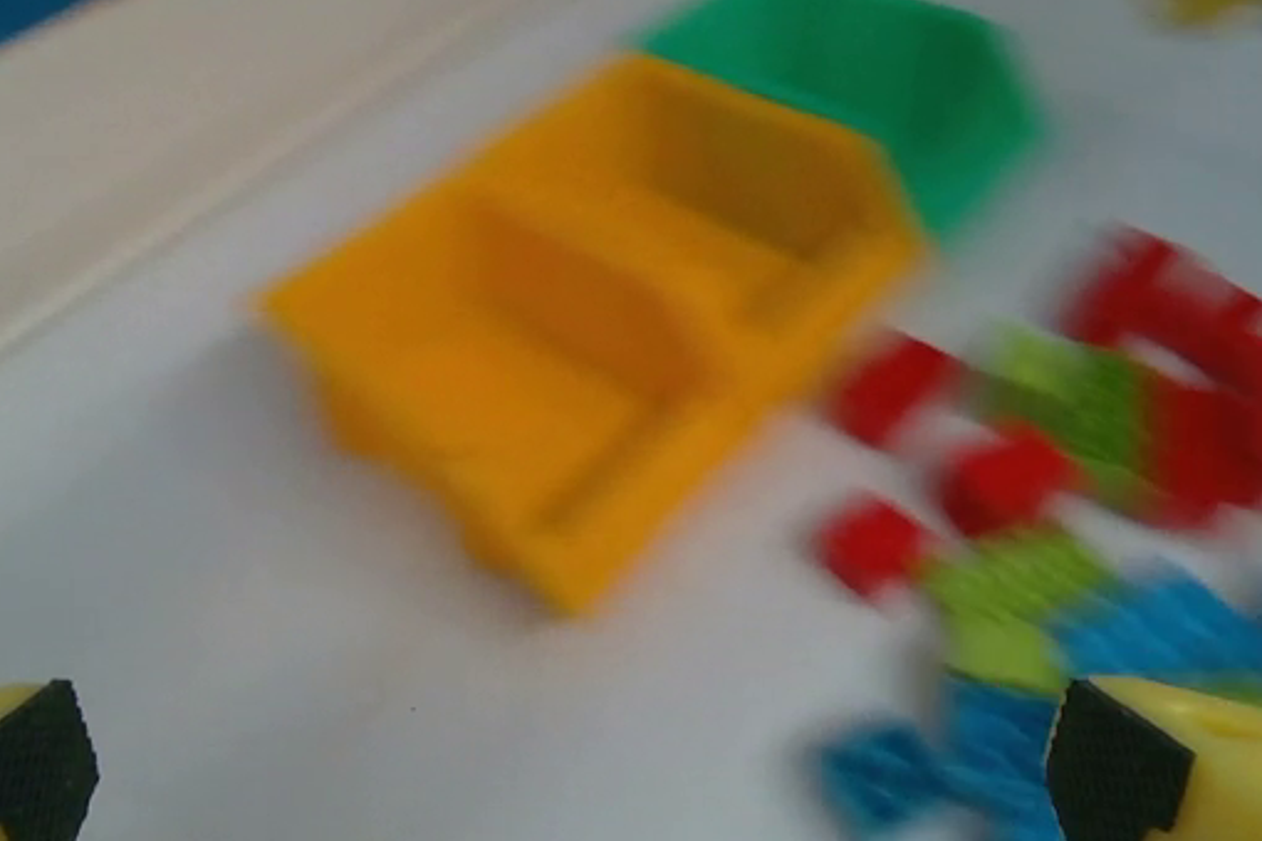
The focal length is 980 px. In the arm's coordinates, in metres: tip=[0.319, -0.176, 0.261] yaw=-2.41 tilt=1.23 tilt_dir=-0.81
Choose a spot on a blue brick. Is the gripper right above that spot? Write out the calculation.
Blue brick: pixel (882, 785)
Spot straight below the gripper: below the picture
Gap right in the picture ≈ 0.079 m
Gap up in the picture ≈ 0.080 m
Picture right, in the arm's axes = (cos(yaw), sin(yaw)) = (cos(-2.41), sin(-2.41)) = (-0.744, -0.668)
Picture up, in the arm's axes = (-sin(yaw), cos(yaw)) = (0.668, -0.744)
Move = gap right × picture right + gap up × picture up = 0.079 × (-0.744, -0.668) + 0.080 × (0.668, -0.744) = (-0.005, -0.112) m
New position = tip + move = (0.319, -0.176) + (-0.005, -0.112) = (0.314, -0.288) m
Distance to move = √((-0.005)² + (-0.112)²) = 0.112 m
Lined up (within 0.02 m)? 0.112 ≥ 0.02, so no
